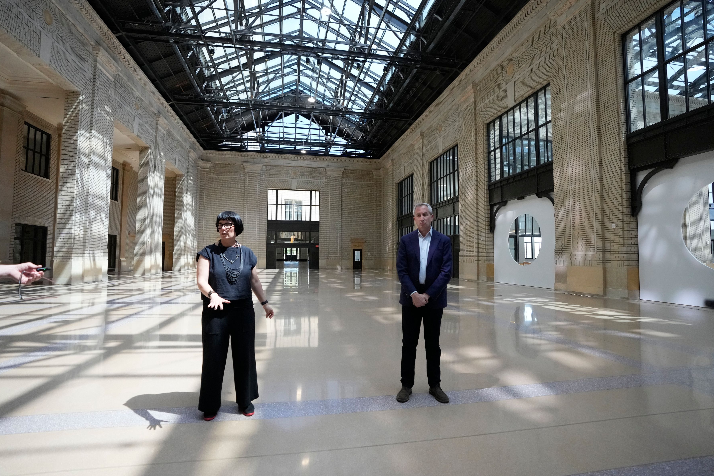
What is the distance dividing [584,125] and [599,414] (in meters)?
11.6

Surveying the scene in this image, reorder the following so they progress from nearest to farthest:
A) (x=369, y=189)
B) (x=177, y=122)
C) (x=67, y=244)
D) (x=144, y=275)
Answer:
1. (x=67, y=244)
2. (x=144, y=275)
3. (x=177, y=122)
4. (x=369, y=189)

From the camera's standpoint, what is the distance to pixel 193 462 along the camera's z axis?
2.26 meters

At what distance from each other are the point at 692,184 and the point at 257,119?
28858 millimetres

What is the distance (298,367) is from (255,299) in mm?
6299

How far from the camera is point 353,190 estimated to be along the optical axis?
1428 inches

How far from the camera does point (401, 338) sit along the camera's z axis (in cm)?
590

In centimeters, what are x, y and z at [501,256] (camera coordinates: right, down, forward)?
(632, 83, 1726)

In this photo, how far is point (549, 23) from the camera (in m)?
14.0

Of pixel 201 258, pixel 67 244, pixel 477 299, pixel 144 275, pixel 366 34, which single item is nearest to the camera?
pixel 201 258

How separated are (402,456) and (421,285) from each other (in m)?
1.41

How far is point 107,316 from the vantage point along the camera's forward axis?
7.55m

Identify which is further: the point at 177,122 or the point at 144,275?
the point at 177,122

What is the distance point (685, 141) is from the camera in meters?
9.47

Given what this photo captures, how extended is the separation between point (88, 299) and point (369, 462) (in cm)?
1047

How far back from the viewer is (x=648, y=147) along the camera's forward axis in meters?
10.4

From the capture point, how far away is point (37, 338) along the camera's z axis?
5566mm

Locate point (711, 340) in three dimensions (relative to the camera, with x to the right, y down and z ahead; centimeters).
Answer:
(498, 145, 556)

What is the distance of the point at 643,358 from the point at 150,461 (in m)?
5.12

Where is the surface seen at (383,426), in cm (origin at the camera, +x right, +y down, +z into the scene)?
(19, 133, 279)

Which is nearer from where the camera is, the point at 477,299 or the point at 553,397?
the point at 553,397

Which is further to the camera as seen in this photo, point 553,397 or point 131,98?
point 131,98

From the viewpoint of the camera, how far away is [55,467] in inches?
86.0
